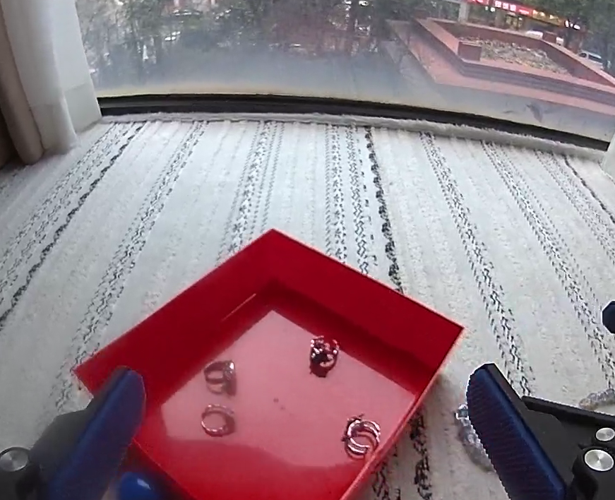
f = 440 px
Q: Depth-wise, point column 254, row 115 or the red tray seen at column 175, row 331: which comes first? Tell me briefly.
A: The red tray seen at column 175, row 331, it seems.
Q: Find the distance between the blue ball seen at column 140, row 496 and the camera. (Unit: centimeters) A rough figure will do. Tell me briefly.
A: Roughly 19 cm from the viewpoint.
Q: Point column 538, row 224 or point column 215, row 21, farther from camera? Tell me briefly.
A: Point column 215, row 21 sits farther back.
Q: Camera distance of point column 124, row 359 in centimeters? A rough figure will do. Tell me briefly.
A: I'd estimate 27 cm.
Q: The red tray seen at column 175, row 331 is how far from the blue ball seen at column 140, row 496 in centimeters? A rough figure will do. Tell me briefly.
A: Somewhere around 13 cm.
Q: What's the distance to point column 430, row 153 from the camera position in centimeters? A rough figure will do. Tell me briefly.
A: Looks like 61 cm.
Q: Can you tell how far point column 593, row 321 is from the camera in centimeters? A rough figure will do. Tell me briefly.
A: Point column 593, row 321 sits about 37 cm away.
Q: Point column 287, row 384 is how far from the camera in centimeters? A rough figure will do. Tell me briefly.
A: Point column 287, row 384 sits about 31 cm away.
